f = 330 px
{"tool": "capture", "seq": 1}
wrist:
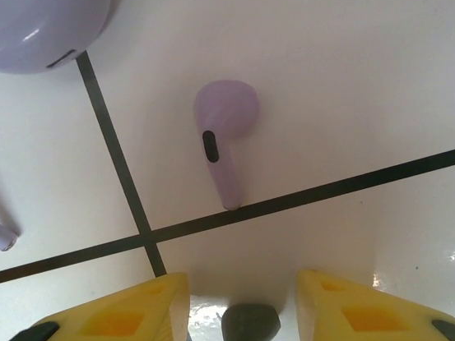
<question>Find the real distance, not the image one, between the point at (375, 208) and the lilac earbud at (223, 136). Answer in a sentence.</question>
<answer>As the crow flies, the point at (375, 208) to the lilac earbud at (223, 136) is 0.045 m.</answer>
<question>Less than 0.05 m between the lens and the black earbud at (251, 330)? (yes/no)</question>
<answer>no</answer>
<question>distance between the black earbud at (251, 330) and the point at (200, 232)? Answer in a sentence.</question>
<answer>Measured point to point, the black earbud at (251, 330) and the point at (200, 232) are 0.030 m apart.</answer>
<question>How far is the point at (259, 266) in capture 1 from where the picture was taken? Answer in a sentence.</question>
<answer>Measured from the camera, the point at (259, 266) in capture 1 is 0.093 m away.</answer>
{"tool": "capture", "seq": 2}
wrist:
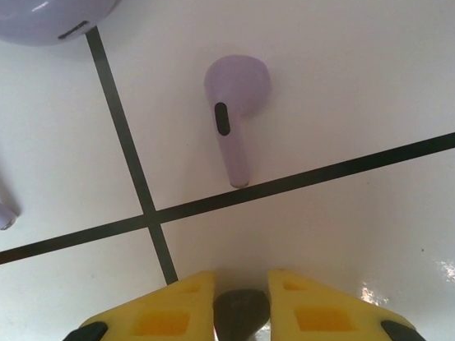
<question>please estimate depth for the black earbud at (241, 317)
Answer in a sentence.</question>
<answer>In this image, the depth of the black earbud at (241, 317) is roughly 0.091 m.</answer>
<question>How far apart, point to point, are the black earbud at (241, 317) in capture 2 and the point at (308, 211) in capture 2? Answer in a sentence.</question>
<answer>The actual distance between the black earbud at (241, 317) in capture 2 and the point at (308, 211) in capture 2 is close to 0.035 m.</answer>
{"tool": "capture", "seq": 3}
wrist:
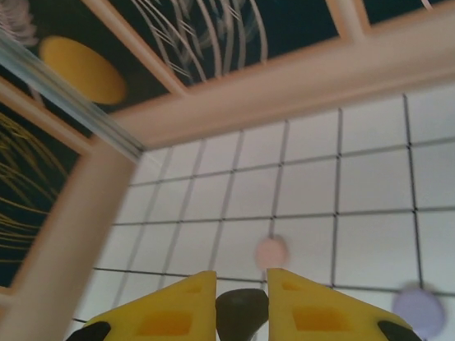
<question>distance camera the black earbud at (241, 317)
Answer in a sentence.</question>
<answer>The scene depth at the black earbud at (241, 317) is 0.091 m.</answer>
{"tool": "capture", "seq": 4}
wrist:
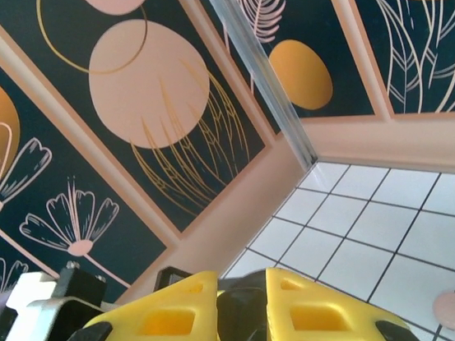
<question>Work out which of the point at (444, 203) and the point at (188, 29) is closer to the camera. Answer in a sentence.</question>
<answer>Between the point at (444, 203) and the point at (188, 29), the one more in the foreground is the point at (444, 203).</answer>
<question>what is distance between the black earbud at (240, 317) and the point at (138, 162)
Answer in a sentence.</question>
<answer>As the crow flies, the black earbud at (240, 317) to the point at (138, 162) is 0.600 m.</answer>
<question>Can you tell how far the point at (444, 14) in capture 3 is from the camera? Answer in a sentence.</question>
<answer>Along the camera's viewing axis, the point at (444, 14) in capture 3 is 0.413 m out.</answer>
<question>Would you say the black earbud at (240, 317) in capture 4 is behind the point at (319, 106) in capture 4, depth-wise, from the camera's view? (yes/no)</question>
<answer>no</answer>
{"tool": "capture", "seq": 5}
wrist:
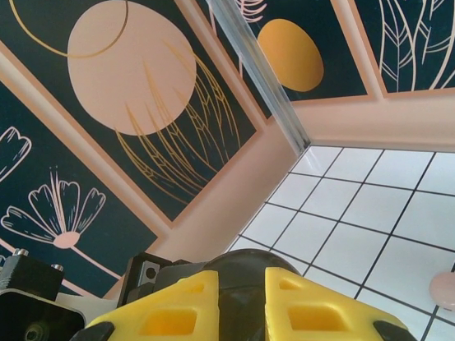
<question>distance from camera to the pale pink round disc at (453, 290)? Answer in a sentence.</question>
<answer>From the look of it, the pale pink round disc at (453, 290) is 0.398 m from the camera.</answer>
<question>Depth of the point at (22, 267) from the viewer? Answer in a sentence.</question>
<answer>The scene depth at the point at (22, 267) is 0.129 m.</answer>
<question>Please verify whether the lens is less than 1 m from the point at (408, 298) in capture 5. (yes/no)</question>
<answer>yes</answer>
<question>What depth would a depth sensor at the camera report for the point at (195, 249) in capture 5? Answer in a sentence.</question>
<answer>Measured from the camera, the point at (195, 249) in capture 5 is 0.741 m away.</answer>
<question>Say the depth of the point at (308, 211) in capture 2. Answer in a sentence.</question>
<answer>From the lens, the point at (308, 211) in capture 2 is about 0.090 m away.</answer>
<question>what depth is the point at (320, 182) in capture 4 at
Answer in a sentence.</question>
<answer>The point at (320, 182) in capture 4 appears at a camera distance of 0.783 m.</answer>
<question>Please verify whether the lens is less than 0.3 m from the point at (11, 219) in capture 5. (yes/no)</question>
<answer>no</answer>
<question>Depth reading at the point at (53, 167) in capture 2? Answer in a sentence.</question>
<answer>The estimated depth of the point at (53, 167) in capture 2 from the camera is 0.097 m.</answer>
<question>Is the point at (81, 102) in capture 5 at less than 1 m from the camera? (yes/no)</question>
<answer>yes</answer>
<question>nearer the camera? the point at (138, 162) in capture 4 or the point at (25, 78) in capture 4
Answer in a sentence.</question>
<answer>Between the point at (138, 162) in capture 4 and the point at (25, 78) in capture 4, the lens is nearest to the point at (25, 78) in capture 4.</answer>
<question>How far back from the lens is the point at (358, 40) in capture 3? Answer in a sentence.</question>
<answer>In camera coordinates, the point at (358, 40) in capture 3 has a depth of 0.474 m.</answer>
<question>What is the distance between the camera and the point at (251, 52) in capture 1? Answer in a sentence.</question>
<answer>The picture puts the point at (251, 52) in capture 1 at a depth of 0.083 m.</answer>
